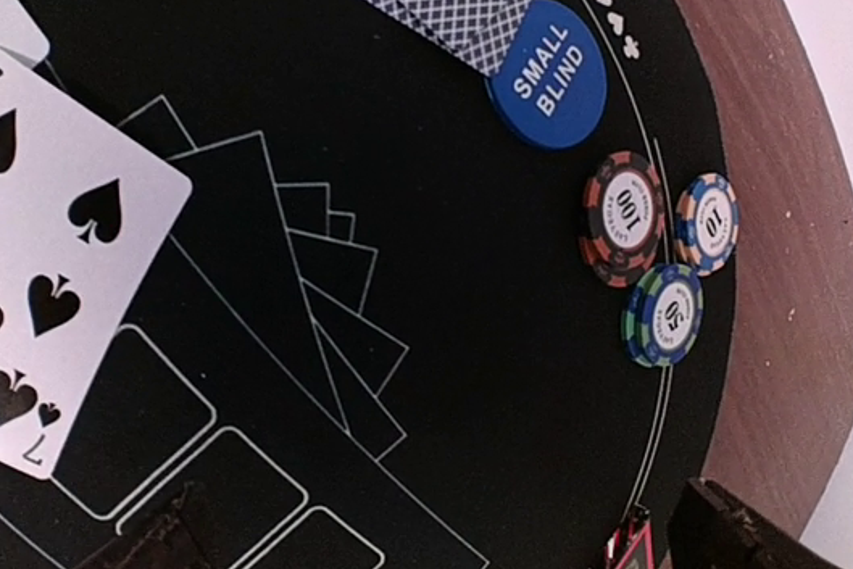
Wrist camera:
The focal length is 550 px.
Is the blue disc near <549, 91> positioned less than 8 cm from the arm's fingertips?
No.

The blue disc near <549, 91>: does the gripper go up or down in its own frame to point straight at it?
Up.

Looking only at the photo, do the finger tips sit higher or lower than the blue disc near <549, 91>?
Lower.

